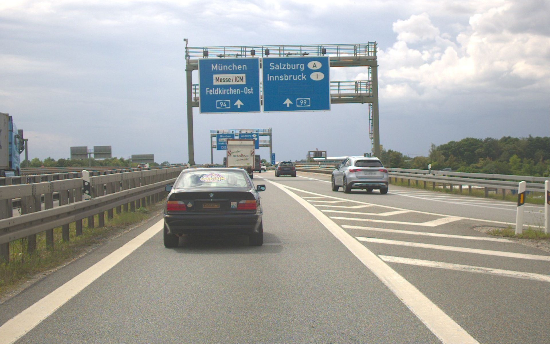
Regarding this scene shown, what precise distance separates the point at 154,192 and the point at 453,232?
1058cm

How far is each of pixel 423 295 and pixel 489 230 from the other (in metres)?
10.5

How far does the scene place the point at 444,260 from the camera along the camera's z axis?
14542 mm

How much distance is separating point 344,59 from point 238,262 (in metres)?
63.8

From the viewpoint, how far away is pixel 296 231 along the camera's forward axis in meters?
20.6

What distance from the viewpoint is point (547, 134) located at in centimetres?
1654

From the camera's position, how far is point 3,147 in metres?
48.5

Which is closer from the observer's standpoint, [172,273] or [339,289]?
[339,289]

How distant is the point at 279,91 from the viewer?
250 ft

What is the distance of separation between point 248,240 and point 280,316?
623 centimetres

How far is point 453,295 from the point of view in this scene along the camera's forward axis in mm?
10884

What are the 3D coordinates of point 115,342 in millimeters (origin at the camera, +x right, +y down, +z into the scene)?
(-1334, 1454, 8276)

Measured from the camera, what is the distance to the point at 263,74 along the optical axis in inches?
3003

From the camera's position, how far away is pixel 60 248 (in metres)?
16.4

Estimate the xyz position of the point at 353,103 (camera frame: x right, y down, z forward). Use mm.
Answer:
(6297, -5092, 77105)

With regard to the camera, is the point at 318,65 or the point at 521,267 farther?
the point at 318,65

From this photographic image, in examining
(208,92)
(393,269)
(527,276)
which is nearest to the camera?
(527,276)

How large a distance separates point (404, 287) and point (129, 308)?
3.34 metres

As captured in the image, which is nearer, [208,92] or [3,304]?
[3,304]

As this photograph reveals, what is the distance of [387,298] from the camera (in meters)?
10.7

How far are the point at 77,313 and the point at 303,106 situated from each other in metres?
67.0

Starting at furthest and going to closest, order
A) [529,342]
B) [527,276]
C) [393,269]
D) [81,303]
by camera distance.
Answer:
[393,269]
[527,276]
[81,303]
[529,342]

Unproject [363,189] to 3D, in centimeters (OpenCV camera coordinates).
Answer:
(387, 87, 4204)
